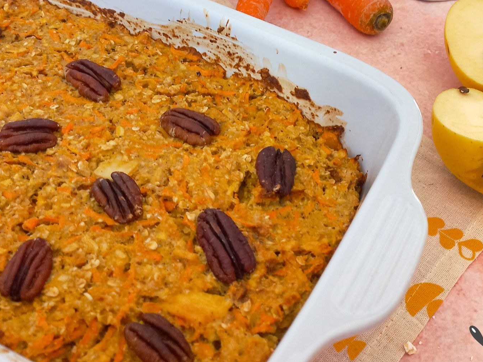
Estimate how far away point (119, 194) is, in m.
0.347
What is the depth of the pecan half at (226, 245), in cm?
33.4
